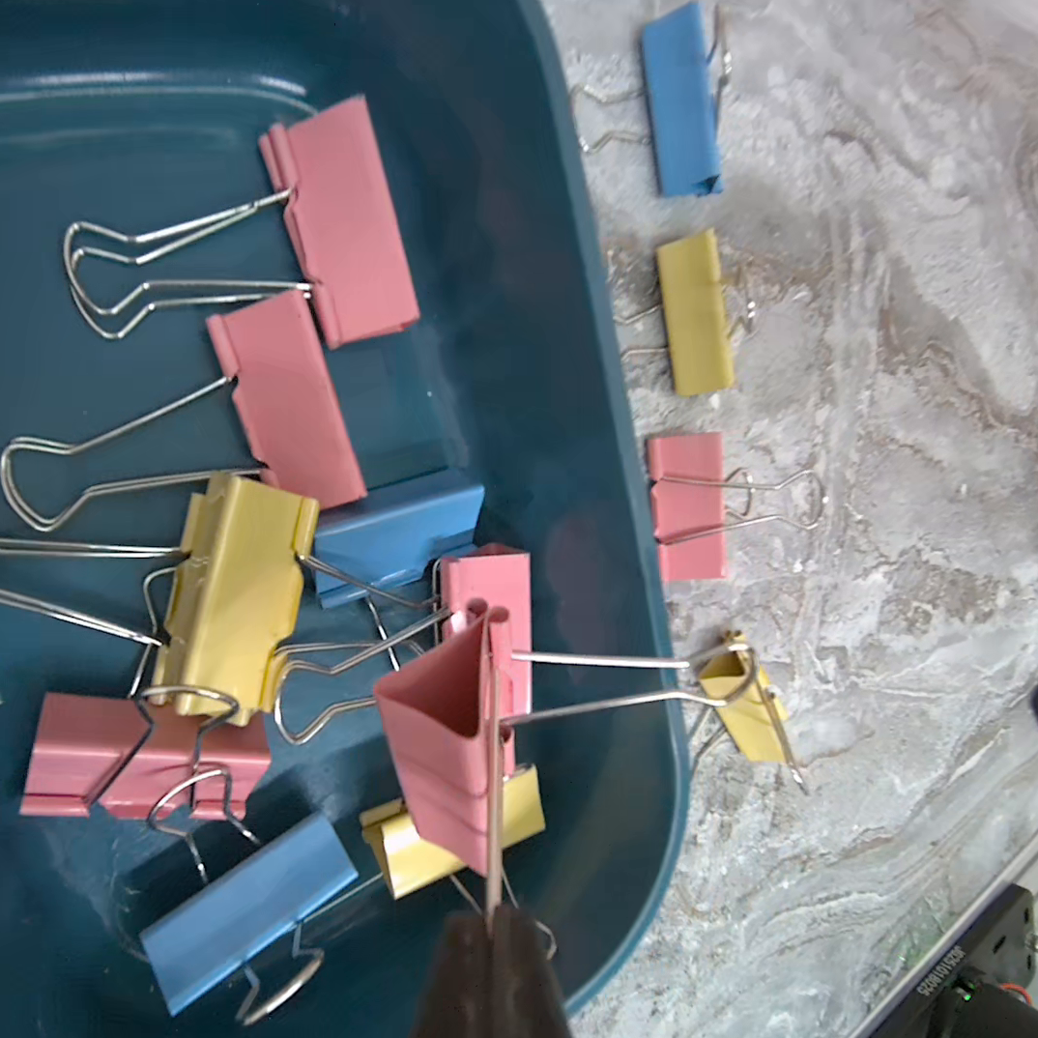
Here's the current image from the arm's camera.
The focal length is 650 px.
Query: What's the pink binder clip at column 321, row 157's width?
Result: Best guess: 0.026 metres.
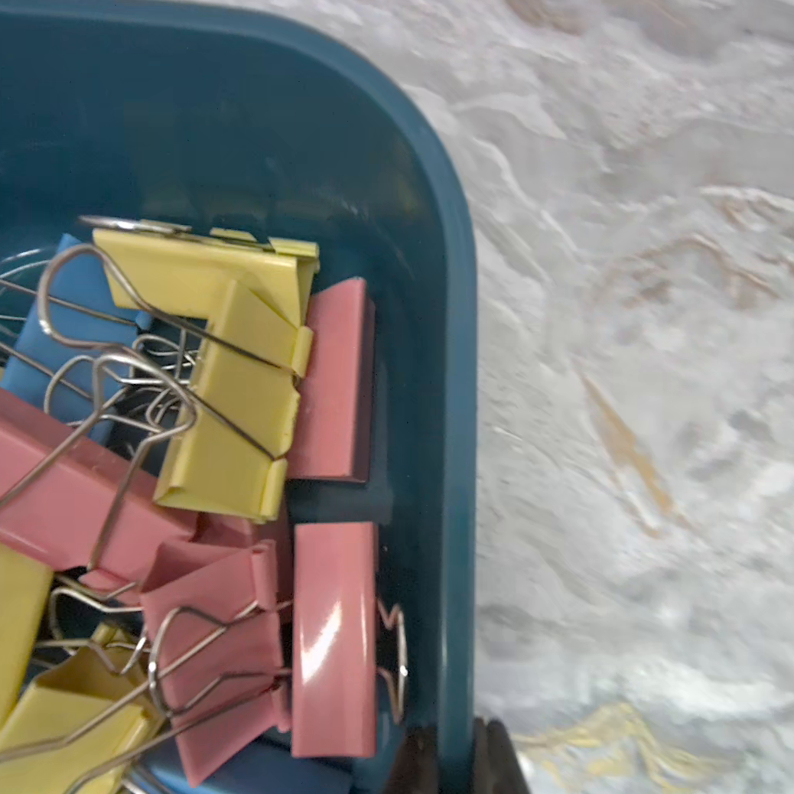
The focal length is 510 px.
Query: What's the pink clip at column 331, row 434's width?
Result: Best guess: 0.016 metres.
